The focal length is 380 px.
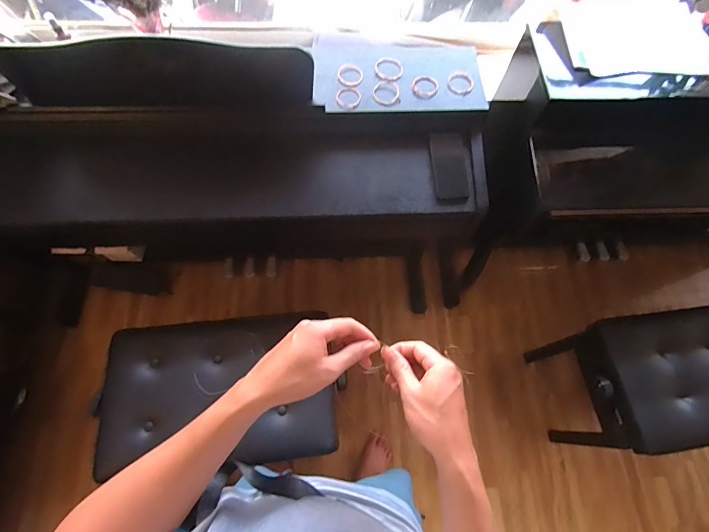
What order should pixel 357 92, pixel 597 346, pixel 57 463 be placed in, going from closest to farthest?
pixel 357 92 < pixel 597 346 < pixel 57 463

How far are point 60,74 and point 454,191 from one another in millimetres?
915

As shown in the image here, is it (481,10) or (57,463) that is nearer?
(57,463)

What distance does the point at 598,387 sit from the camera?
3.493ft

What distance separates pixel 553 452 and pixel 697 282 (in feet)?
4.766

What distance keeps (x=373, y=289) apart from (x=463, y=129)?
928 millimetres

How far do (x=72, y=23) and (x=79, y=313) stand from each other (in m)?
1.100

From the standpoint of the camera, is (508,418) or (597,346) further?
(508,418)

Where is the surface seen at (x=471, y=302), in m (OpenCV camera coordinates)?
(0.533, 0.164, 1.716)

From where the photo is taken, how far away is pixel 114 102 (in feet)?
3.009

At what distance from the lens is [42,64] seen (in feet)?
2.653

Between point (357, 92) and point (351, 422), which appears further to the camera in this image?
point (351, 422)

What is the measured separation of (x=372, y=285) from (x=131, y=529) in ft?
4.576

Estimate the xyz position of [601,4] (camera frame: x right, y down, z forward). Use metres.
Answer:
(0.614, -0.650, 0.938)

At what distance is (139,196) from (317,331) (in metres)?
0.903

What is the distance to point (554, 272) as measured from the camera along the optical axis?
1.740m

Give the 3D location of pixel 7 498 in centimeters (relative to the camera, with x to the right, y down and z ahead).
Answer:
(-112.3, 75.1, 122.2)

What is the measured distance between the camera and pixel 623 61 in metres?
0.853

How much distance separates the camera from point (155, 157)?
0.999 metres

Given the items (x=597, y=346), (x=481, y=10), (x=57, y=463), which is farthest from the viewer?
(x=481, y=10)

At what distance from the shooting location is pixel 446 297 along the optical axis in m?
1.617

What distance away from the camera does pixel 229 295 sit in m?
1.624

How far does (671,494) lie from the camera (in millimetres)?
1431
